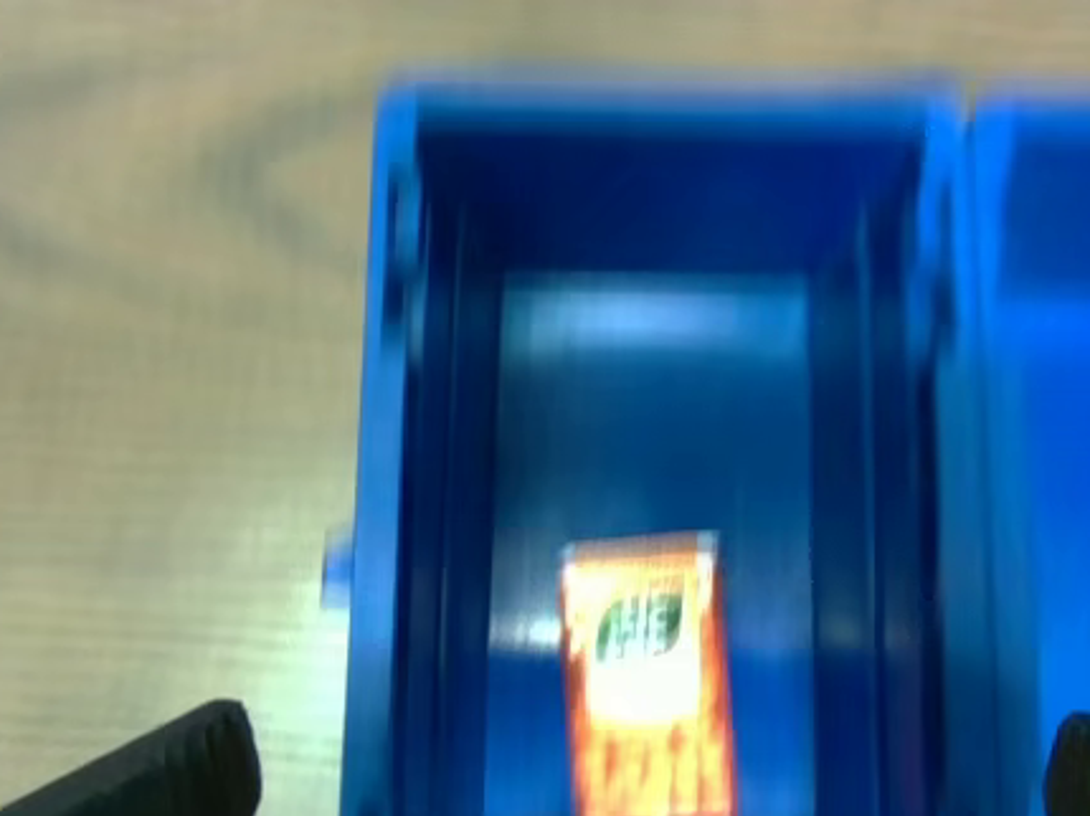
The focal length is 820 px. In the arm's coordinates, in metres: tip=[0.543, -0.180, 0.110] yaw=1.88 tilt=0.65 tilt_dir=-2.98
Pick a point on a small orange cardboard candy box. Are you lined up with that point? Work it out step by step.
Small orange cardboard candy box: pixel (650, 690)
Going straight down, the gripper lands at: (619, 701)
Gap right in the picture: about 0.006 m
Gap up in the picture: about 0.001 m
Picture right, in the arm's axes = (cos(yaw), sin(yaw)) = (cos(1.88), sin(1.88)) = (-0.304, 0.953)
Picture up, in the arm's axes = (-sin(yaw), cos(yaw)) = (-0.953, -0.304)
Move = gap right * picture right + gap up * picture up = 0.006 * (-0.304, 0.953) + 0.001 * (-0.953, -0.304) = (-0.003, 0.005) m
Target = tip + move = (0.543, -0.180) + (-0.003, 0.005) = (0.540, -0.175) m
Distance to move = sqrt((-0.003)^2 + 0.005^2) = 0.006 m
Lined up (within 0.02 m)? 0.006 < 0.02, so yes
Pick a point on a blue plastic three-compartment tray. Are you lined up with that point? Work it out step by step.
Blue plastic three-compartment tray: pixel (411, 381)
Going straight down, the gripper lands at: (619, 701)
Gap right in the picture: about -0.036 m
Gap up in the picture: about 0.052 m
Picture right, in the arm's axes = (cos(yaw), sin(yaw)) = (cos(1.88), sin(1.88)) = (-0.304, 0.953)
Picture up, in the arm's axes = (-sin(yaw), cos(yaw)) = (-0.953, -0.304)
Move = gap right * picture right + gap up * picture up = -0.036 * (-0.304, 0.953) + 0.052 * (-0.953, -0.304) = (-0.039, -0.050) m
Target = tip + move = (0.543, -0.180) + (-0.039, -0.050) = (0.504, -0.230) m
Distance to move = sqrt((-0.039)^2 + (-0.050)^2) = 0.063 m
Lined up (within 0.02 m)? 0.063 >= 0.02, so no
